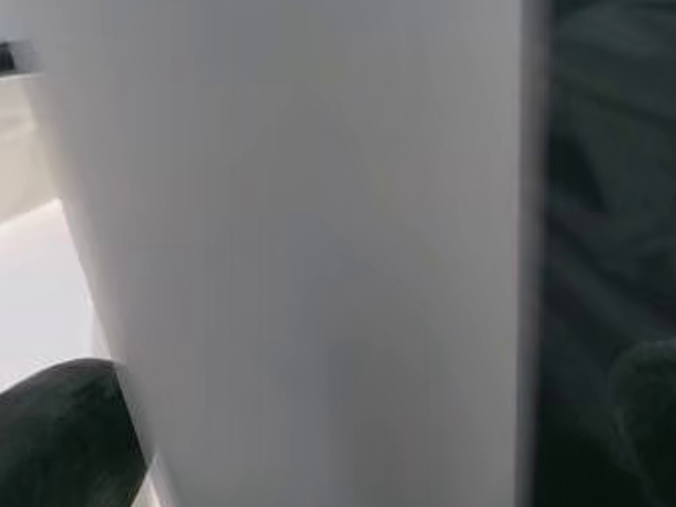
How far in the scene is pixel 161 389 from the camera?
6.7 cm

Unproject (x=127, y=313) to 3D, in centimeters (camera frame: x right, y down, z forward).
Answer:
(-1.7, 0.5, 6.5)

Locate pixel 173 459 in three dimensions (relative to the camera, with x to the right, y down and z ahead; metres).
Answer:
(-0.015, 0.018, 0.071)

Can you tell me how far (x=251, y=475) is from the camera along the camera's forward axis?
0.215 ft

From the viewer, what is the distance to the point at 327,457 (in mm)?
63

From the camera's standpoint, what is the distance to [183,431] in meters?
0.068

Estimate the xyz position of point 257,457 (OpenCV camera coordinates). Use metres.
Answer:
(-0.006, 0.016, 0.064)

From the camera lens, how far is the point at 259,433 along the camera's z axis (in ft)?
0.207

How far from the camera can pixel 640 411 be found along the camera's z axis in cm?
9.1

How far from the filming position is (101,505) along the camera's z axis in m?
0.071

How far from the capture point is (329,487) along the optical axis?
0.210 ft

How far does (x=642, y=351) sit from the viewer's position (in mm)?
99
